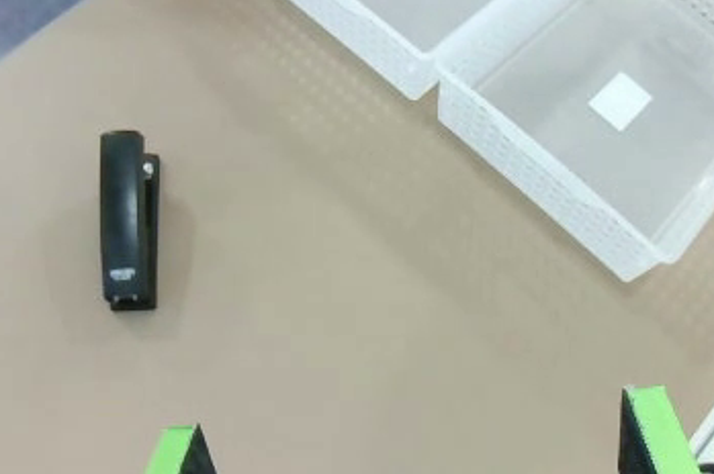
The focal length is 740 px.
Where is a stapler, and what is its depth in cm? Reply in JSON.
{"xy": [125, 221], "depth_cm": 47.0}
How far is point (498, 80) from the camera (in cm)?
58.6
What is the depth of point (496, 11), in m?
0.53
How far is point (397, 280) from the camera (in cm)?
51.5
